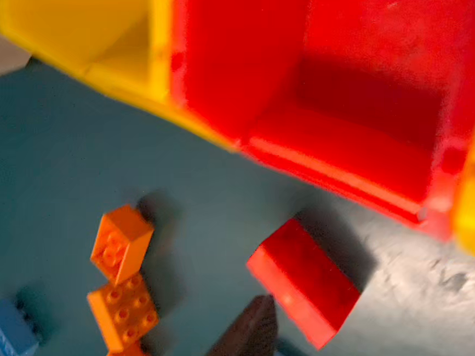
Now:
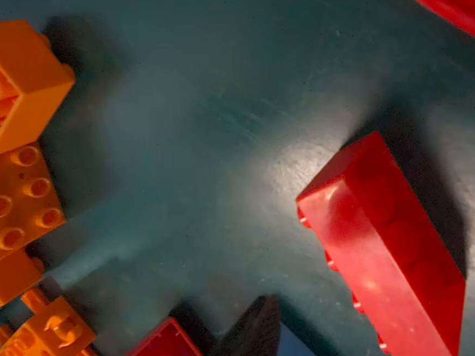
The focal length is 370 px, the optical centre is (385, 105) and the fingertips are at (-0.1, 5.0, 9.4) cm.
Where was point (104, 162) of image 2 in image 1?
[175, 275]
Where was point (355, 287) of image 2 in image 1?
[282, 303]
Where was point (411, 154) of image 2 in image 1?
[324, 228]
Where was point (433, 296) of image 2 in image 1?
[322, 301]
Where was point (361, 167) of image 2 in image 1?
[280, 239]
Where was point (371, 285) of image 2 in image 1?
[288, 299]
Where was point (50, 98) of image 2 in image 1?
[143, 242]
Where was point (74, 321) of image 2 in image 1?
out of view
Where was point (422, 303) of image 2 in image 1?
[312, 302]
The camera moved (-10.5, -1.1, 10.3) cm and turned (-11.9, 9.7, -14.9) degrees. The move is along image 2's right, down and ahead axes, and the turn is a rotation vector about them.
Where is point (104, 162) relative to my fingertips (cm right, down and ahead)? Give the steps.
In image 1: (175, 275)
Lens distortion: small
Without the rotation = (175, 275) rotated by (11.9, -9.7, 14.9) degrees = (68, 135)
Shift in x = 68 - 104 = -36 px
Pixels from centre = 68 - 385 = -317 px
Depth = (focal length * move right - pixels from centre * move ahead) / shift = (370 * (-10.5) - (-317) * 10.3) / (-36) = (-3885 - (-3265.1)) / (-36) = -619.9 / (-36) = 17.2 cm
Right of the camera = (x - centre x) * depth / focal length = (104 - 385) * 17.2 / 370 = -13.1 cm
Down from the camera = (y - centre y) * depth / focal length = (162 - 105) * 17.2 / 370 = 2.6 cm
From the fingertips = (right, down, depth) - fingertips = (-13.1, 2.6, 17.2) - (-0.1, 5.0, 9.4) = (-13.0, -2.4, 7.8) cm
Would the fingertips close on that exact spot? no
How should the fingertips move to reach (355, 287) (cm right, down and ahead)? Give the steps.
In image 1: (282, 303)
Lens distortion: small
Without the rotation = (282, 303) rotated by (11.9, -9.7, 14.9) degrees = (183, 184)
Shift in x = 183 - 355 = -172 px
Pixels from centre = 183 - 385 = -202 px
Depth = (focal length * move right - pixels from centre * move ahead) / shift = (370 * (-10.5) - (-202) * 10.3) / (-172) = (-3885 - (-2080.6)) / (-172) = -1804.4 / (-172) = 10.5 cm
Right of the camera ≈ -0.8 cm
Down from the camera ≈ 4.9 cm
From the fingertips = (right, down, depth) - fingertips = (-0.8, 4.9, 10.5) - (-0.1, 5.0, 9.4) = (-0.7, -0.1, 1.1) cm
Would the fingertips close on that exact spot? maybe
